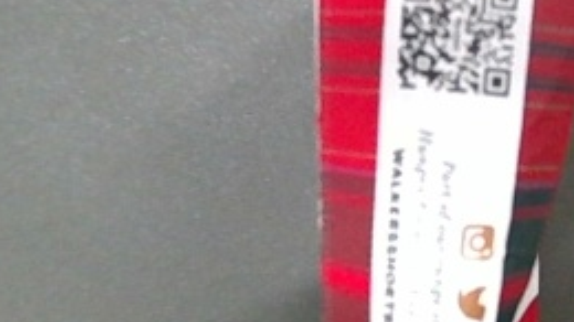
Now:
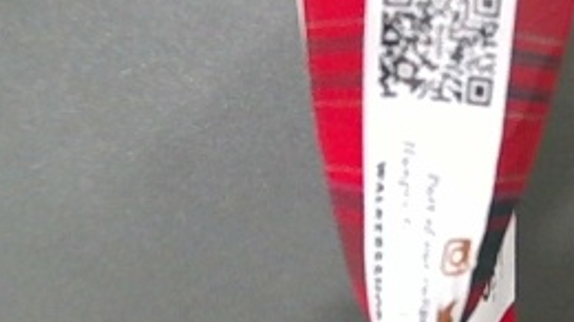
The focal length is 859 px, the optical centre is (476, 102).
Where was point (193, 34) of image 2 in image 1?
[198, 0]
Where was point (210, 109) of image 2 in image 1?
[215, 83]
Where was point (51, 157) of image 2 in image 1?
[40, 132]
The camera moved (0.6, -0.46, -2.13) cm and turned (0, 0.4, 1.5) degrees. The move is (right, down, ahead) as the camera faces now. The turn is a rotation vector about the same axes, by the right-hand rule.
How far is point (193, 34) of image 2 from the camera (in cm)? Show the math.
Same point in image 1: (198, 0)
Lens distortion: small
Corrected for the turn = (198, 0) rotated by (0, -0.4, -1.5) degrees = (189, 7)
Shift in y = 7 − 34 = -27 px
Pixels from centre = 7 − 102 = -95 px
Depth = (focal length × move down − pixels from centre × move ahead) / shift = (859 × (-0.46) − (-95) × (-2.13)) / (-27) = (-395.14 − 202.35) / (-27) = -597.49 / (-27) = 22.1 cm
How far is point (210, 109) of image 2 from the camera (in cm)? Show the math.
Same point in image 1: (215, 83)
Lens distortion: small
Corrected for the turn = (215, 83) rotated by (0, -0.4, -1.5) degrees = (208, 90)
Shift in y = 90 − 109 = -19 px
Pixels from centre = 90 − 102 = -12 px
Depth = (focal length × move down − pixels from centre × move ahead) / shift = (859 × (-0.46) − (-12) × (-2.13)) / (-19) = (-395.14 − 25.56) / (-19) = -420.7 / (-19) = 22.1 cm
